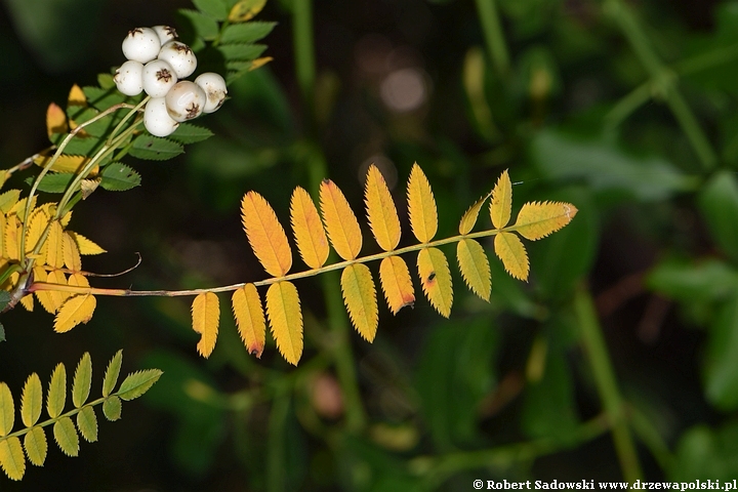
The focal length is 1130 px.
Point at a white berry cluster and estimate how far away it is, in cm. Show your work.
Location: (166, 79)
Endpoints: (127, 36), (199, 115)
Apparent size = √((199 − 127)² + (115 − 36)²) = 107 px
Physical size ≈ 2.3 cm
Depth = focal length × physical size / apparent size = 1130 × 2.3 / 107 = 24.3 cm
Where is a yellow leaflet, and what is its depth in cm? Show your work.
Location: (381, 210)
Endpoints: (371, 165), (391, 250)
Apparent size = √((391 − 371)² + (250 − 165)²) = 87 px
Physical size ≈ 2.0 cm
Depth = focal length × physical size / apparent size = 1130 × 2.0 / 87 = 26.0 cm
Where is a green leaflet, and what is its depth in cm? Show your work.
Location: (246, 32)
Endpoints: (220, 37), (276, 25)
Apparent size = √((276 − 220)² + (37 − 25)²) = 57 px
Physical size ≈ 1.4 cm
Depth = focal length × physical size / apparent size = 1130 × 1.4 / 57 = 27.8 cm
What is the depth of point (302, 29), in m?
0.401
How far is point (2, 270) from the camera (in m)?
0.251
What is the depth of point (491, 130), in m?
0.419
